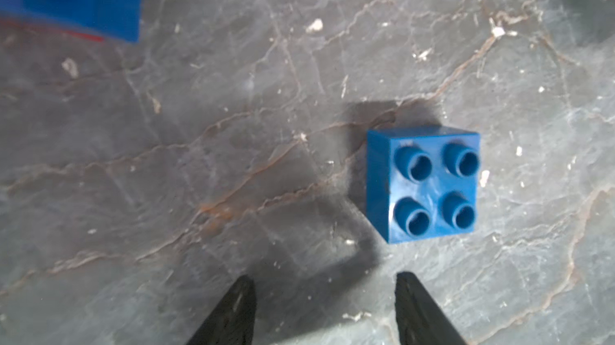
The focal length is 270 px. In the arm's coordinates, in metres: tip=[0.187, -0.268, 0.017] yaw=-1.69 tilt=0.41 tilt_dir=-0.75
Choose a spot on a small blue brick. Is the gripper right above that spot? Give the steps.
Small blue brick: at (423, 163)
Where the gripper would land: (317, 277)
Gap right in the picture ≈ 0.030 m
Gap up in the picture ≈ 0.044 m
Picture right, in the arm's axes = (cos(yaw), sin(yaw)) = (cos(-1.69), sin(-1.69)) = (-0.119, -0.993)
Picture up, in the arm's axes = (-sin(yaw), cos(yaw)) = (0.993, -0.119)
Move = gap right · picture right + gap up · picture up = 0.030 · (-0.119, -0.993) + 0.044 · (0.993, -0.119) = (0.040, -0.035) m
Target = tip + move = (0.187, -0.268) + (0.040, -0.035) = (0.227, -0.303) m
Distance to move = √(0.040² + (-0.035)²) = 0.053 m
Lined up (within 0.02 m)? 0.053 ≥ 0.02, so no
